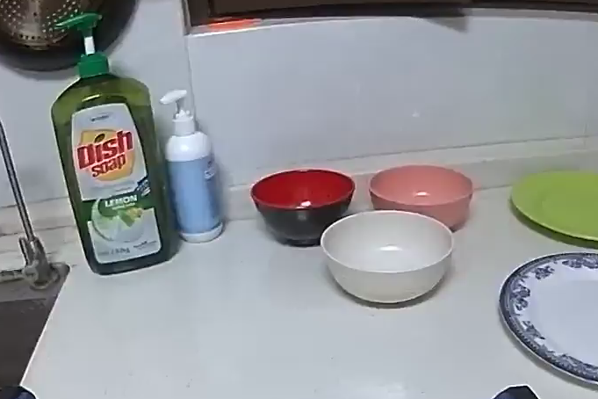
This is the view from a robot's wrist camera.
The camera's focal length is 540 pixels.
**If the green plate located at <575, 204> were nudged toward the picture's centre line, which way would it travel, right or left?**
Left

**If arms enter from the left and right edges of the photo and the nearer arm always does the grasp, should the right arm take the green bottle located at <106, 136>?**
No

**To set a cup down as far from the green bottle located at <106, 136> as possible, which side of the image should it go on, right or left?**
Right

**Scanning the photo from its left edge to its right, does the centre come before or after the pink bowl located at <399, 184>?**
Before

